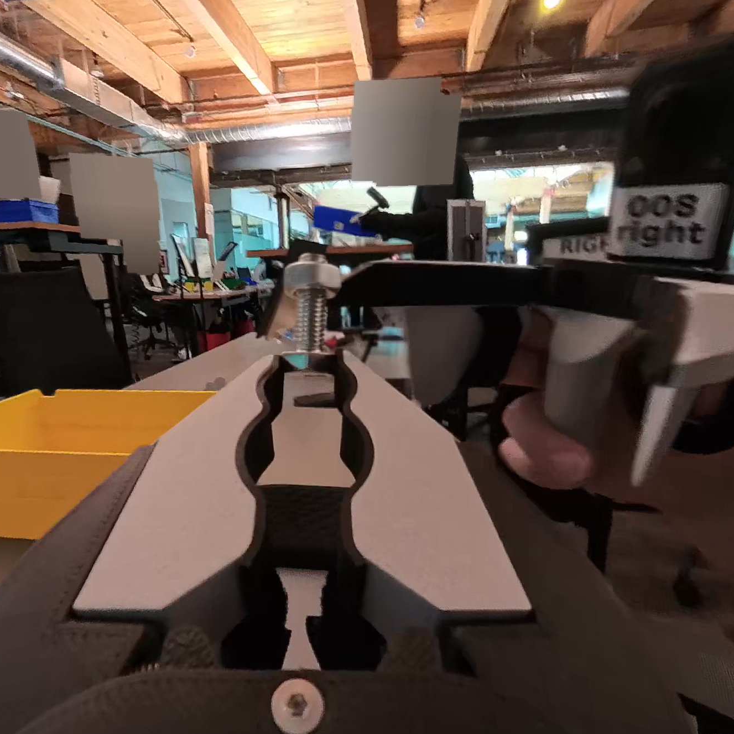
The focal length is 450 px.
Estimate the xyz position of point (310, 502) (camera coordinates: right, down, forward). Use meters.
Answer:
(-0.063, 0.145, 0.454)

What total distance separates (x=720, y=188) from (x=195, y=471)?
8.78 inches

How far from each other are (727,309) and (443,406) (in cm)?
155.4

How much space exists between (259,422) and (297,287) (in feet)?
0.17

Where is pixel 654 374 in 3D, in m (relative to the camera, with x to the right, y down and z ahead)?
(0.060, 0.002, 0.105)

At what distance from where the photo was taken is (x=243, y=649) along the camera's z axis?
28.0 centimetres

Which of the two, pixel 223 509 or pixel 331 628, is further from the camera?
pixel 331 628

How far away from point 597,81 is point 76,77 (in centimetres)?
554.6

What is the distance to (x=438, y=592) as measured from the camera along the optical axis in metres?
0.07

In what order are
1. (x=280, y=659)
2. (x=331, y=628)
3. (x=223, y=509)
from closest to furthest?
(x=223, y=509)
(x=280, y=659)
(x=331, y=628)

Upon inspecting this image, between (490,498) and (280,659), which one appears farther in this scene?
(280,659)

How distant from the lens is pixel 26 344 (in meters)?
0.98

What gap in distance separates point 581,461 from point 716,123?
0.446 feet

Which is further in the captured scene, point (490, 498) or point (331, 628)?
point (331, 628)

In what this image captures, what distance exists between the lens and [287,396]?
1.03m

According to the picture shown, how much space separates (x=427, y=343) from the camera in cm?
18.3

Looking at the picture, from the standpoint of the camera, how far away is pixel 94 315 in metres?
1.29

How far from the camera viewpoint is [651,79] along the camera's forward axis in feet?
0.65

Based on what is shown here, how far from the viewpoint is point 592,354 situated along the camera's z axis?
177 millimetres

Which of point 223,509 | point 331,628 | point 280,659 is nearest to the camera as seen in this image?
point 223,509

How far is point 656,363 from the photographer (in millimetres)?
104

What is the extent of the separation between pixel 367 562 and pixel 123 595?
3.7 cm

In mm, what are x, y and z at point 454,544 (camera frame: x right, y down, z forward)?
(14, 30, 74)
